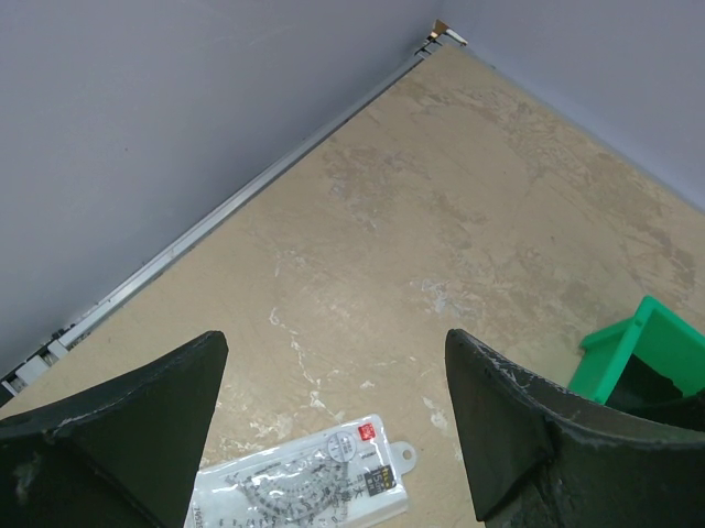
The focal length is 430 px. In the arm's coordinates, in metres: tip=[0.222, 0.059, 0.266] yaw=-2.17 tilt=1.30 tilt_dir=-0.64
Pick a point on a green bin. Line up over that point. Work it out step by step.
Green bin: pixel (657, 336)
Going straight down, the gripper lands at: (303, 425)
Offset right in the picture: about 0.328 m
Offset up in the picture: about 0.076 m
Picture right, in the arm's axes = (cos(yaw), sin(yaw)) = (cos(-2.17), sin(-2.17)) = (-0.564, -0.826)
Picture up, in the arm's axes = (-sin(yaw), cos(yaw)) = (0.826, -0.564)
Move = offset right * picture right + offset up * picture up = 0.328 * (-0.564, -0.826) + 0.076 * (0.826, -0.564) = (-0.122, -0.314) m
New position = tip + move = (0.222, 0.059) + (-0.122, -0.314) = (0.100, -0.255) m
Distance to move = sqrt((-0.122)^2 + (-0.314)^2) = 0.337 m
Lined up to begin with (within 0.02 m)? 0.337 >= 0.02, so no
